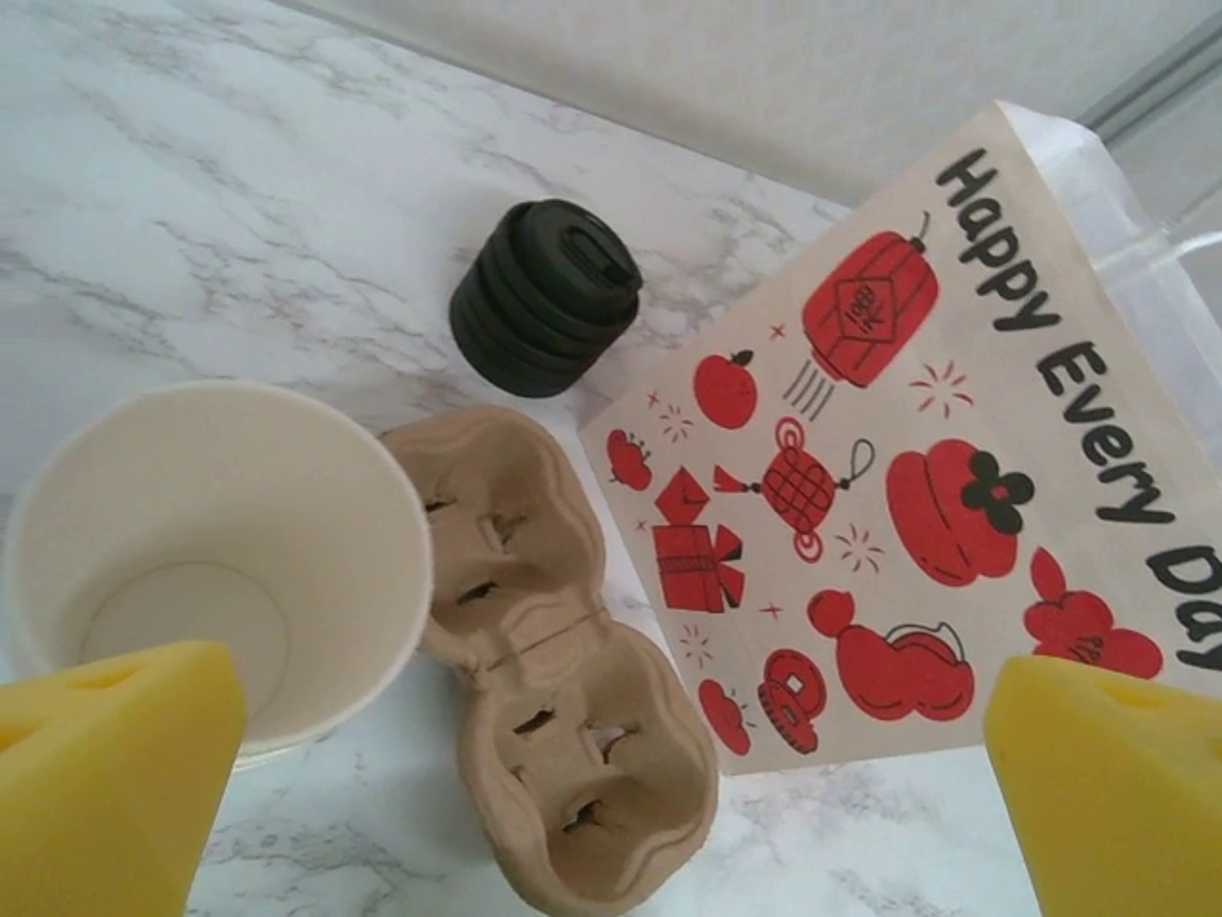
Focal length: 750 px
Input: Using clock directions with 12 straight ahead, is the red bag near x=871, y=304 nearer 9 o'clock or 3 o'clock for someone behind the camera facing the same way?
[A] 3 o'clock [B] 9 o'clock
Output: A
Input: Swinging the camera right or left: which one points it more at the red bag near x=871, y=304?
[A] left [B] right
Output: B
